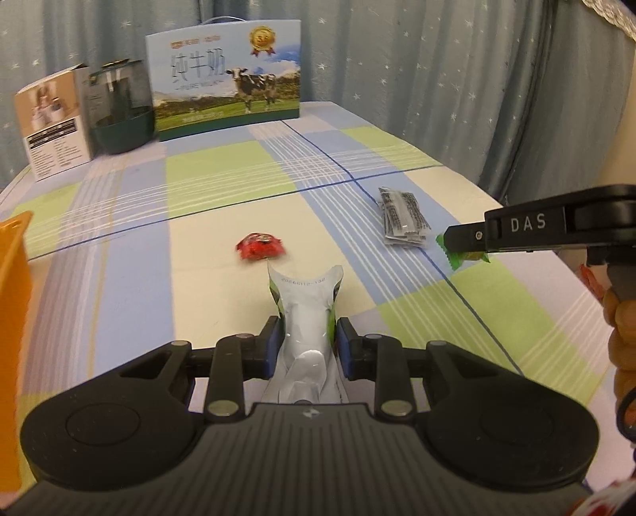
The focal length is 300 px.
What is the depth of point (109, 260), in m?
0.240
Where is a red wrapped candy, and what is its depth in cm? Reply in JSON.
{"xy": [260, 246], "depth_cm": 24.4}
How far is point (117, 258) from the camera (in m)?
0.241
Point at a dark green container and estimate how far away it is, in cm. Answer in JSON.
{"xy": [121, 115], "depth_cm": 39.9}
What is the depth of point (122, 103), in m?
0.388
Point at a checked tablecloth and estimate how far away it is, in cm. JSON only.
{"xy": [119, 286], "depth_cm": 21.8}
